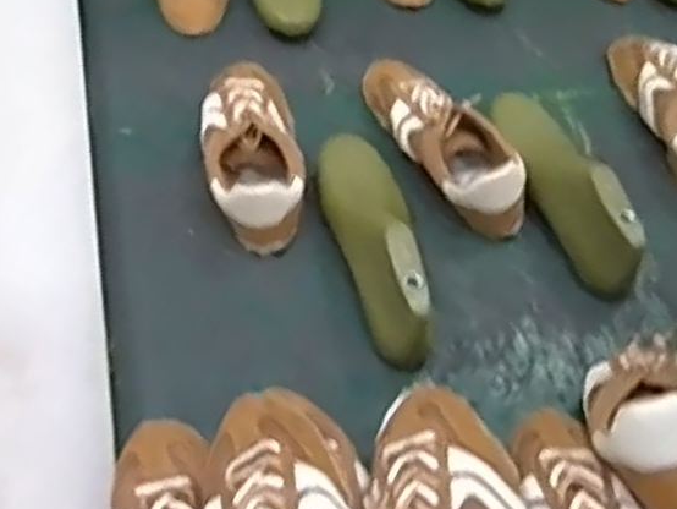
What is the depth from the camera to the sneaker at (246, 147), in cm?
90.1
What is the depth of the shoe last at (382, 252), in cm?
83.1
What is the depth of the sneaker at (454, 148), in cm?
93.0
